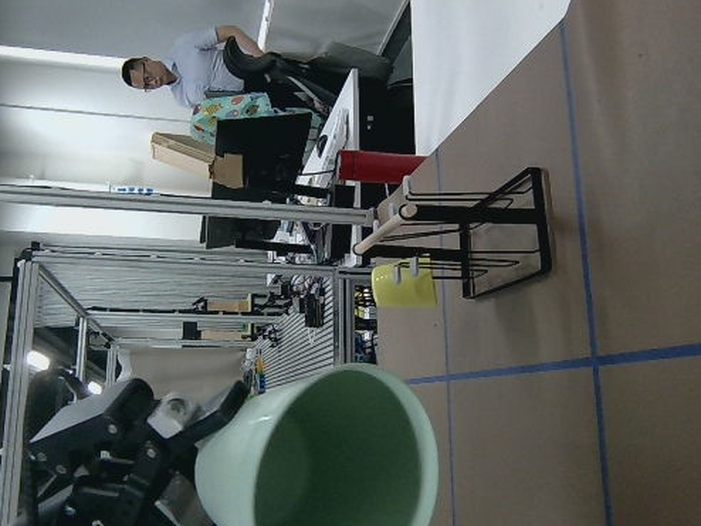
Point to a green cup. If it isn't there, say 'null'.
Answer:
(318, 498)
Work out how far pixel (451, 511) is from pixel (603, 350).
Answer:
48.4 centimetres
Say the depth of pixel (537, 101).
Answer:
82.9 centimetres
